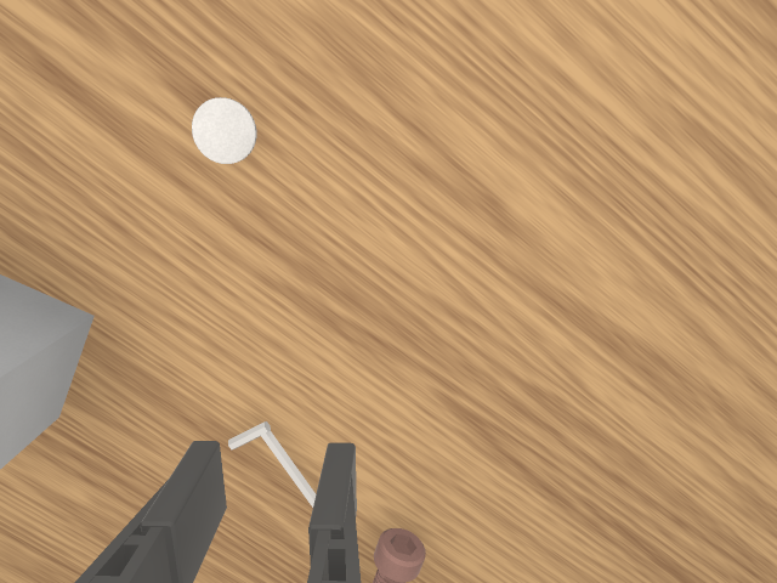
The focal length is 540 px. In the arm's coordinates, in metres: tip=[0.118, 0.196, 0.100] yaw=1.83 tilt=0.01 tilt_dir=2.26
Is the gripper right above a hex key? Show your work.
Hex key: pixel (278, 453)
Where the gripper would land: (321, 344)
Offset right in the image ≈ -0.016 m
Offset up in the image ≈ -0.042 m
Image right, in the arm's axes = (cos(yaw), sin(yaw)) = (cos(1.83), sin(1.83)) = (-0.256, 0.967)
Image up, in the arm's axes = (-sin(yaw), cos(yaw)) = (-0.967, -0.256)
Move = offset right × image right + offset up × image up = -0.016 × (-0.256, 0.967) + (-0.042) × (-0.967, -0.256) = (0.045, -0.005) m
New position = tip + move = (0.118, 0.196) + (0.045, -0.005) = (0.163, 0.191) m
Length of the move = √(0.045² + (-0.005)²) = 0.045 m
Lined up (within 0.02 m)? 0.045 ≥ 0.02, so no
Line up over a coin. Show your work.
Coin: pixel (223, 130)
Where the gripper would land: (321, 344)
Offset right in the image ≈ -0.027 m
Offset up in the image ≈ 0.072 m
Image right, in the arm's axes = (cos(yaw), sin(yaw)) = (cos(1.83), sin(1.83)) = (-0.256, 0.967)
Image up, in the arm's axes = (-sin(yaw), cos(yaw)) = (-0.967, -0.256)
Move = offset right × image right + offset up × image up = -0.027 × (-0.256, 0.967) + 0.072 × (-0.967, -0.256) = (-0.063, -0.045) m
New position = tip + move = (0.118, 0.196) + (-0.063, -0.045) = (0.055, 0.151) m
Length of the move = √((-0.063)² + (-0.045)²) = 0.077 m
Lined up to begin with (within 0.02 m)? 0.077 ≥ 0.02, so no
